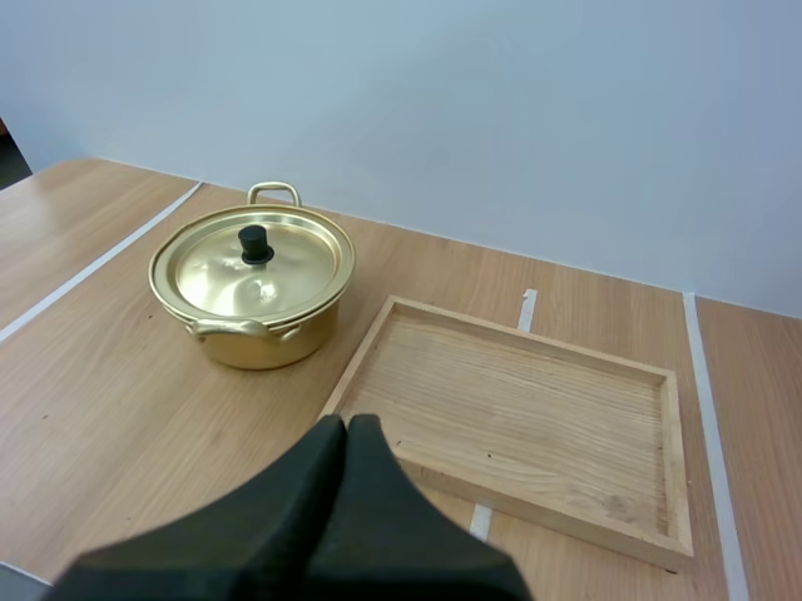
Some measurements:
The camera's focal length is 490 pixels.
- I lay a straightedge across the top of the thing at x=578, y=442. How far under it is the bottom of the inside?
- 0.013 m
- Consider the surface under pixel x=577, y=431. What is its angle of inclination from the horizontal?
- 0°
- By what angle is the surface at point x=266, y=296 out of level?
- 3°
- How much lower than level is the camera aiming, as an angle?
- 45°
